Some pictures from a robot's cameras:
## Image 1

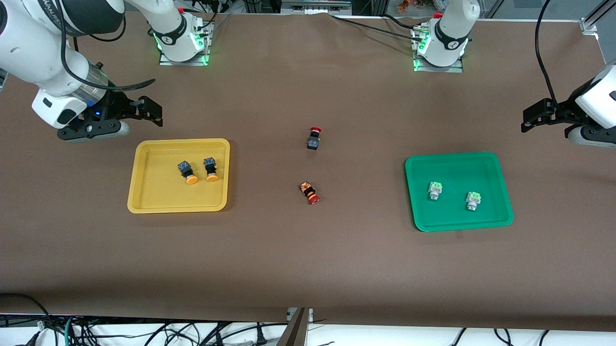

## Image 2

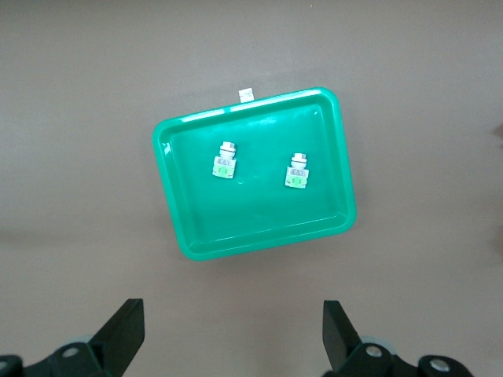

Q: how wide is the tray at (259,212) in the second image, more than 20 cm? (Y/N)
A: Y.
